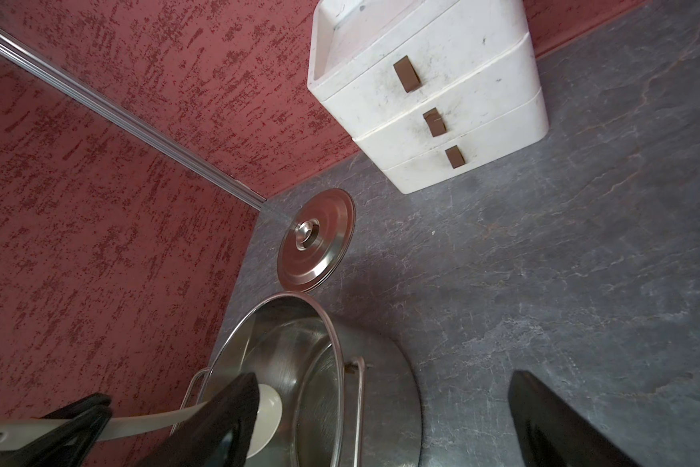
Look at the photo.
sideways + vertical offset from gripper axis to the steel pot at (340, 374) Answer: 38 millimeters left and 130 millimeters down
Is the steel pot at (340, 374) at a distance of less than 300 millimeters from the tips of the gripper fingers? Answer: Yep
